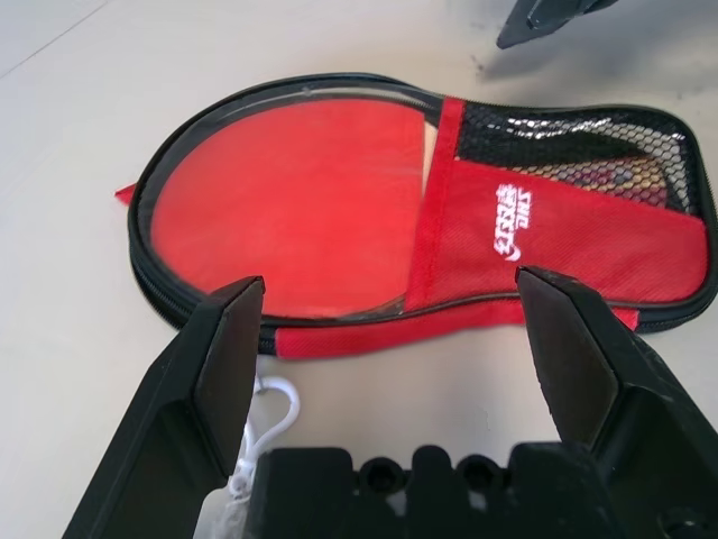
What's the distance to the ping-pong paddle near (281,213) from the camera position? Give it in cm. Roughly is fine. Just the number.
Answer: 22
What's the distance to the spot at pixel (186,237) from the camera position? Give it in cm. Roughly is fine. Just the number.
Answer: 22
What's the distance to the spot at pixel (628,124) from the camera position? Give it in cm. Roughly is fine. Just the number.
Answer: 22
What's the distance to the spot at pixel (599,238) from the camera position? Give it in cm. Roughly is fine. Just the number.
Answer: 19
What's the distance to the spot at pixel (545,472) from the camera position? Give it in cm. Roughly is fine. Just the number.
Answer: 6
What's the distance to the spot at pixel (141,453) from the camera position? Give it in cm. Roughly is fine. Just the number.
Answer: 7
